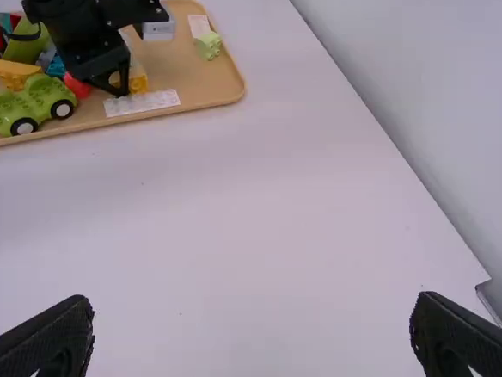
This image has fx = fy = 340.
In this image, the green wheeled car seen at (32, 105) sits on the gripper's left.
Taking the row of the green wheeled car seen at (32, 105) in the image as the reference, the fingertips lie below it.
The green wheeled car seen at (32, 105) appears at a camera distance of 398 mm.
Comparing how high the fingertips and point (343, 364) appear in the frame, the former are higher.
